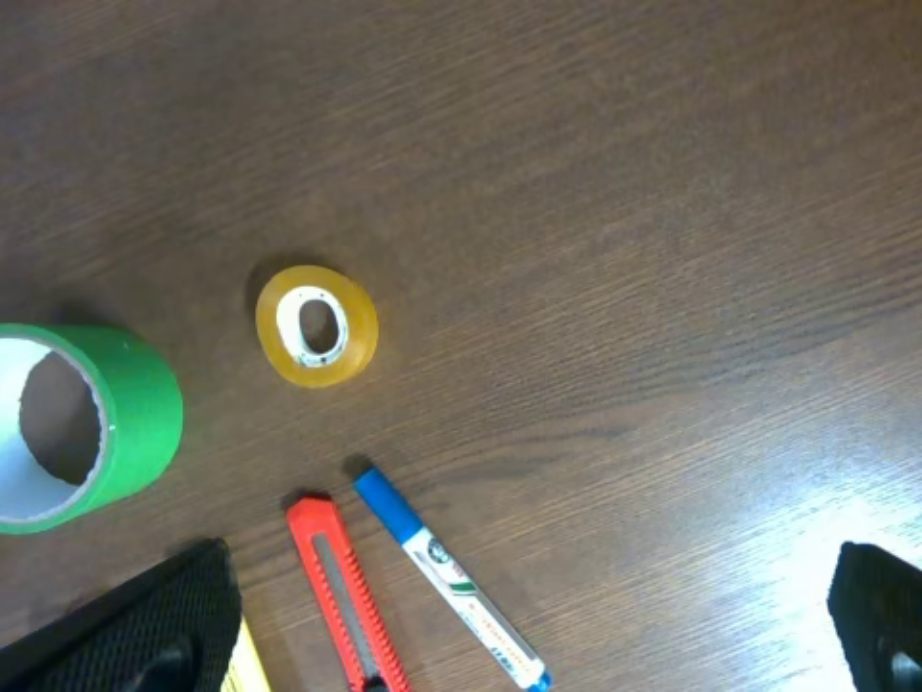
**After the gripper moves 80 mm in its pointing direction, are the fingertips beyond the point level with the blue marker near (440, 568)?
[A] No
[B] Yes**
A

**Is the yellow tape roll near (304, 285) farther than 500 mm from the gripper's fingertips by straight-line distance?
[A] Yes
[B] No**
B

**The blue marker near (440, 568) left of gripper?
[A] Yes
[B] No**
A

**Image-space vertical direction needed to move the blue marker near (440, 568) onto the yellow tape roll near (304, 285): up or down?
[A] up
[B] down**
A

